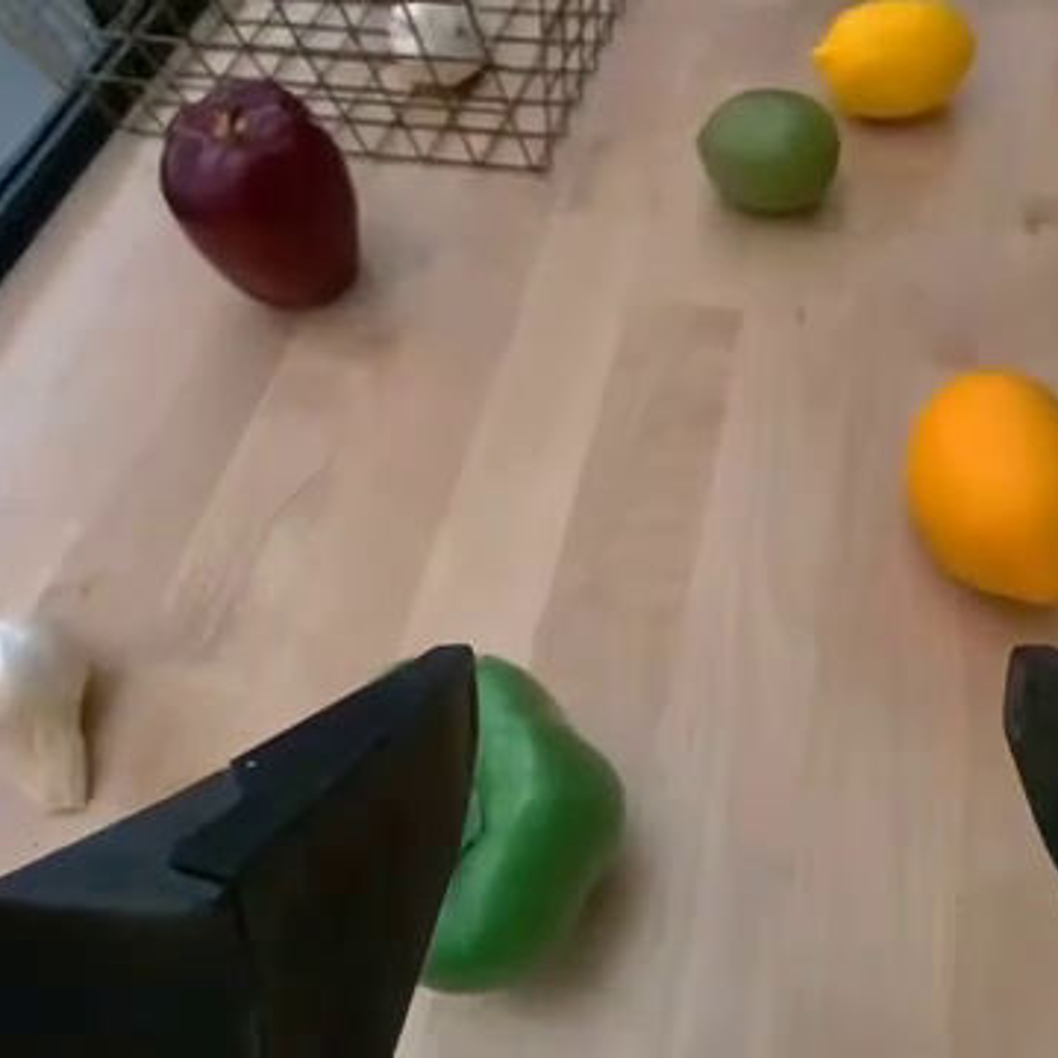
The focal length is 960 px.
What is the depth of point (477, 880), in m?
0.211
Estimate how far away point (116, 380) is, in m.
0.402
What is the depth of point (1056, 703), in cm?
9.5
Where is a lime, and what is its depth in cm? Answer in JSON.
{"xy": [768, 148], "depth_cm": 38.8}
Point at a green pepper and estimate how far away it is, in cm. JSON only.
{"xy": [518, 839], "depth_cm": 21.4}
